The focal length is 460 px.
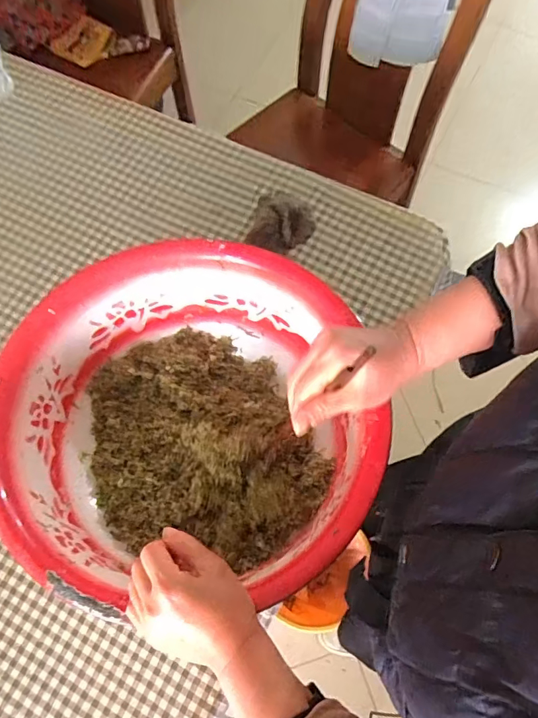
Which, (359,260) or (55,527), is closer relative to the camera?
(55,527)

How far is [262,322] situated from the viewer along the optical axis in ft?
1.928

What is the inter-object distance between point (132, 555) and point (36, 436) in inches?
6.51

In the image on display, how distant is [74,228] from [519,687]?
749mm

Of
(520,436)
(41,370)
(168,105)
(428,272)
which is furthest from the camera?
(168,105)

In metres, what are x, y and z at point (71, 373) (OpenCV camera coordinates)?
(-0.232, 0.022, 0.550)

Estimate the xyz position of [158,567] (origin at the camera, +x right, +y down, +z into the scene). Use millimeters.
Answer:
(-87, 164, 336)

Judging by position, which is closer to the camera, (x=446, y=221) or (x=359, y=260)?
(x=359, y=260)

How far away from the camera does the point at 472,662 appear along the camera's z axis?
190 millimetres

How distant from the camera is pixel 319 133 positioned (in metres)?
1.391

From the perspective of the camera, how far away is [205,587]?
0.332 metres

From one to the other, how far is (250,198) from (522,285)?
47.7 centimetres

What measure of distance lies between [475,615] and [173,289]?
0.462 meters

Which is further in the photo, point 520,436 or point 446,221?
point 446,221

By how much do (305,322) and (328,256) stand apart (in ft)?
0.620

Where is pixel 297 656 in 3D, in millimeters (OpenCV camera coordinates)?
(74, 797, 1110)

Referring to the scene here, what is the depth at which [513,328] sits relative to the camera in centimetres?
37.4

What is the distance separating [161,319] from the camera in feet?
1.946

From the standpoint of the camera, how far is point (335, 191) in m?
0.753

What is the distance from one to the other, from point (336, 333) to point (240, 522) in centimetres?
22.4

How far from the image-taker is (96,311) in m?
0.542

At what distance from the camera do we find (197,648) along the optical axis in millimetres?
324

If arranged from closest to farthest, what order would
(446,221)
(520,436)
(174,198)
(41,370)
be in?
(520,436)
(41,370)
(174,198)
(446,221)
